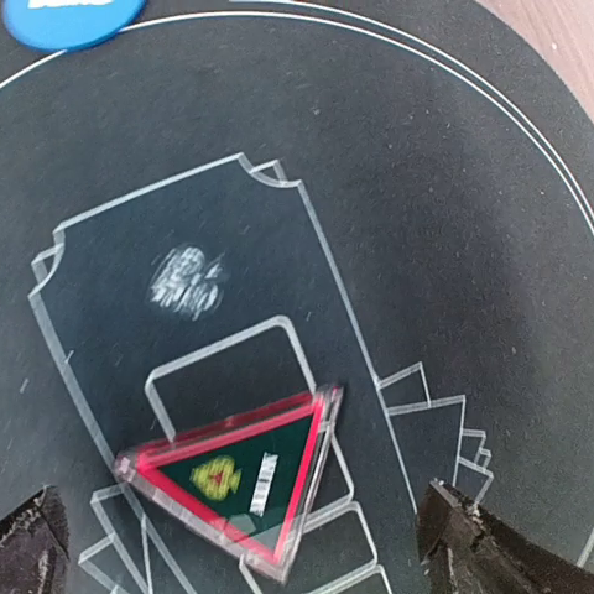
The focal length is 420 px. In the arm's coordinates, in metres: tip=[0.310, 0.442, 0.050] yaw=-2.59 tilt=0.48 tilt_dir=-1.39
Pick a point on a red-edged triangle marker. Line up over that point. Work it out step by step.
Red-edged triangle marker: pixel (238, 477)
Where the gripper would land: (230, 479)
Offset right in the image: about 0.002 m
Offset up in the image: about 0.000 m
Image right, in the arm's axes = (cos(yaw), sin(yaw)) = (cos(-2.59), sin(-2.59)) = (-0.852, -0.524)
Image up, in the arm's axes = (-sin(yaw), cos(yaw)) = (0.524, -0.852)
Move = offset right * image right + offset up * image up = 0.002 * (-0.852, -0.524) + 0.000 * (0.524, -0.852) = (-0.002, -0.001) m
New position = tip + move = (0.310, 0.442) + (-0.002, -0.001) = (0.308, 0.441) m
Distance to move = sqrt((-0.002)^2 + (-0.001)^2) = 0.002 m
Lined up before moving (within 0.02 m)? 0.002 < 0.02, so yes
